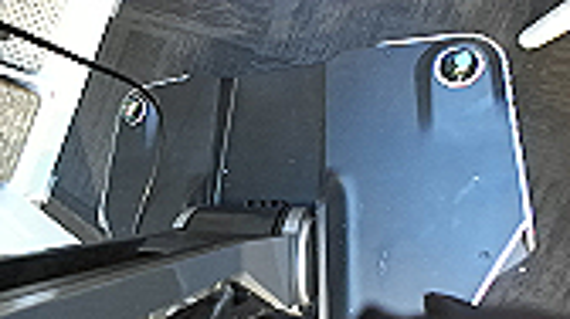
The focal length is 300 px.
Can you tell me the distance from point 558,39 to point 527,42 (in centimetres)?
6.7

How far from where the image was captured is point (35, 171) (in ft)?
3.056

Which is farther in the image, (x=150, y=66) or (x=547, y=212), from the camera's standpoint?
(x=150, y=66)

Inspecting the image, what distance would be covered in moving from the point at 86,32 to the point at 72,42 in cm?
5.3

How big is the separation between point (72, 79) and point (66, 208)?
0.417 metres

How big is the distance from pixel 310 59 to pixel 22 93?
0.849m

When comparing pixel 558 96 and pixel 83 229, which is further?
pixel 83 229

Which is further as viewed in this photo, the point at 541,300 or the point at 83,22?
the point at 83,22

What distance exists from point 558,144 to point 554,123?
1.65 inches

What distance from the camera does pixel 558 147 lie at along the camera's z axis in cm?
58.8

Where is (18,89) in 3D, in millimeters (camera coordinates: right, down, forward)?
(-757, -212, 861)

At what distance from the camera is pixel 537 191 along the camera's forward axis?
1.941ft

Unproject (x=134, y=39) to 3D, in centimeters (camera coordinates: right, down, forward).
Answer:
(-46.4, -40.1, 95.8)

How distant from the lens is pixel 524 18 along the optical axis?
62.7 centimetres

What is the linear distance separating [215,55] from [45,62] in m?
0.532

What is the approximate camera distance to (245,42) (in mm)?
832

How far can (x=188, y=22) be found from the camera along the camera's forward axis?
0.899 meters

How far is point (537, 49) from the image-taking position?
0.616 m

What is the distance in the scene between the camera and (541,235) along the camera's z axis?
22.91 inches

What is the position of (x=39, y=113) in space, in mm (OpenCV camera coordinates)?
(-735, -150, 909)

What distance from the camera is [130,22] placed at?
3.188ft
